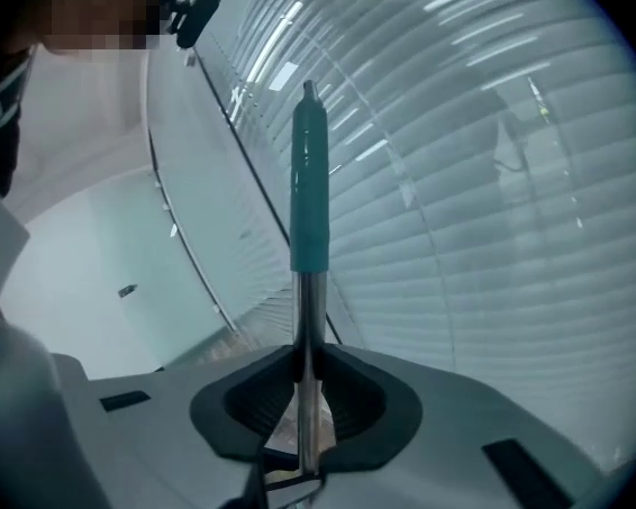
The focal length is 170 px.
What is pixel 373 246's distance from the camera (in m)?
0.189

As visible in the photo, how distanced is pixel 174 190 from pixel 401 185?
110.4 cm

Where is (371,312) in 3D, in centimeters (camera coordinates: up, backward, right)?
(-8.5, -23.4, 7.8)

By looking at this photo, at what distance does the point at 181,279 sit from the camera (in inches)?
68.95

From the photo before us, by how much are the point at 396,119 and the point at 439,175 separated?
0.192ft

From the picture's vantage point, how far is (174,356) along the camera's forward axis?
147.0cm

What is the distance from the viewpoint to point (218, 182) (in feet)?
1.086

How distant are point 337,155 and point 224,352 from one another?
2074mm

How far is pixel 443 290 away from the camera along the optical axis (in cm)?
15.3

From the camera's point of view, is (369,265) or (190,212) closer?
(369,265)

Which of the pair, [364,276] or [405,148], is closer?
[405,148]

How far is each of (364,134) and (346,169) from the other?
40mm

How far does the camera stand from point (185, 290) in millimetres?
1763

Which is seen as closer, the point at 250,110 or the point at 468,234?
the point at 468,234

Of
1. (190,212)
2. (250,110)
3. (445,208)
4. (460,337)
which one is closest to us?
(445,208)

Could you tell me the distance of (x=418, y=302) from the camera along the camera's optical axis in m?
0.178

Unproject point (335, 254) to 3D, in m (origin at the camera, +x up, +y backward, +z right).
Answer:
(0.000, -0.234, 0.024)

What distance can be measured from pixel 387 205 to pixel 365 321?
178 mm

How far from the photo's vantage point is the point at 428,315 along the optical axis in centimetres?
17.4

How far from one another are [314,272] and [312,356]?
0.050 m

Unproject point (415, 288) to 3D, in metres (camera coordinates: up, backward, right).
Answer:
(-0.037, -0.175, 0.109)

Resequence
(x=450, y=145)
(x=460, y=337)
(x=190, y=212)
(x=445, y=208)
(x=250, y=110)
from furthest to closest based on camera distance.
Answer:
(x=190, y=212), (x=250, y=110), (x=460, y=337), (x=445, y=208), (x=450, y=145)

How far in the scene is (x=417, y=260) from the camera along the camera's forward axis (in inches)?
6.25
